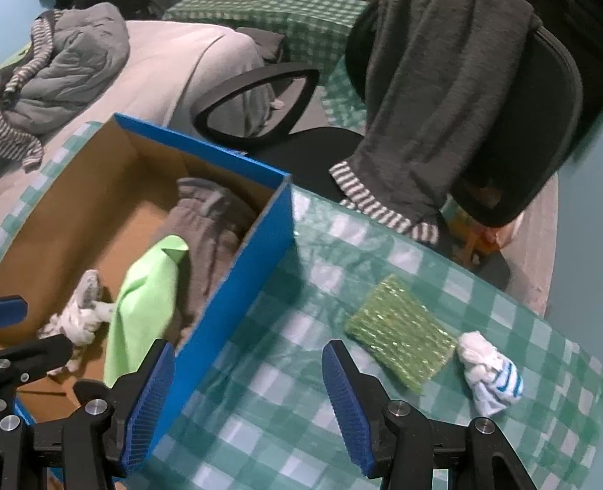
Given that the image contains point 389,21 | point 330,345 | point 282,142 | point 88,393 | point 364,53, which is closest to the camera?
point 330,345

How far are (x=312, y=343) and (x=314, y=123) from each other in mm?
1257

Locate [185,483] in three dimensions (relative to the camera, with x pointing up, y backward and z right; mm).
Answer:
(-235, -224, -105)

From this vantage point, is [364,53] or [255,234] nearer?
[255,234]

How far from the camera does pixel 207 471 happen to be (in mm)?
232

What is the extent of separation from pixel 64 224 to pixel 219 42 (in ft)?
3.263

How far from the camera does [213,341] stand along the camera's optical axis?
240 millimetres

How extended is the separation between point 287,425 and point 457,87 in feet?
1.747

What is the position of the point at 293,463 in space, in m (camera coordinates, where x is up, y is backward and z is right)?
(-0.202, -0.240, 0.001)

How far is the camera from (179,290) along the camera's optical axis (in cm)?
27.3

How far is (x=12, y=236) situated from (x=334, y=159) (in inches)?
25.15

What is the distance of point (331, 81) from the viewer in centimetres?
135.1

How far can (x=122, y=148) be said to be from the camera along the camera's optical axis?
1.024ft

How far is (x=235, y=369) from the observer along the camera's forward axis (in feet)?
0.908

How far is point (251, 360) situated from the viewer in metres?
0.281

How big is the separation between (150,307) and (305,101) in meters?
0.604

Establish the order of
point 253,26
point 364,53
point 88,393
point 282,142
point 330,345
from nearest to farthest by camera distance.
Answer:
1. point 330,345
2. point 88,393
3. point 364,53
4. point 282,142
5. point 253,26

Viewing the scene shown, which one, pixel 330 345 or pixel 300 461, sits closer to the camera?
pixel 330 345

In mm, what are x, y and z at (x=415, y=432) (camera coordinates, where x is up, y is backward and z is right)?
(-48, -68, 32)

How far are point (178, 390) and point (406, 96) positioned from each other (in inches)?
22.33

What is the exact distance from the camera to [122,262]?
322 mm

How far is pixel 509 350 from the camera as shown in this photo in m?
0.282
